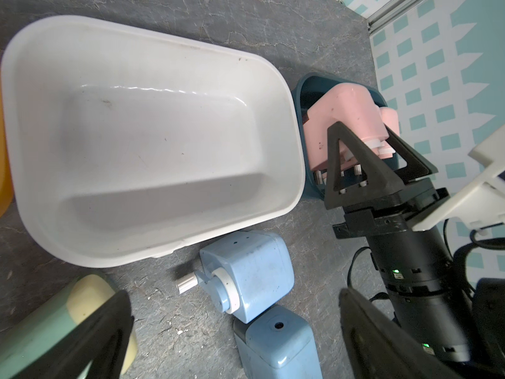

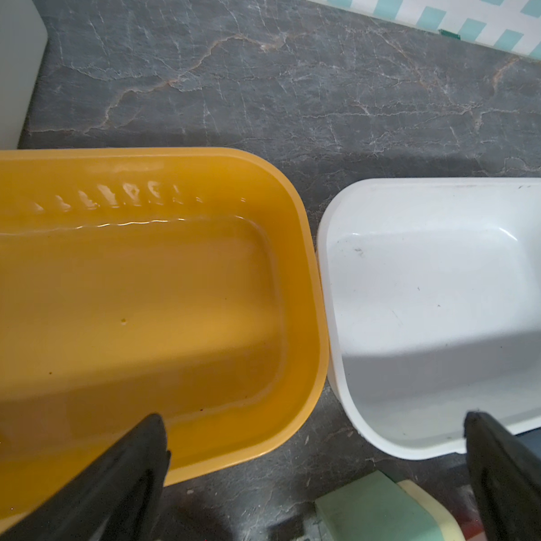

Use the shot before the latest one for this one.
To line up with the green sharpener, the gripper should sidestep left.
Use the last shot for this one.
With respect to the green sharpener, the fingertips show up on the left side of the frame.
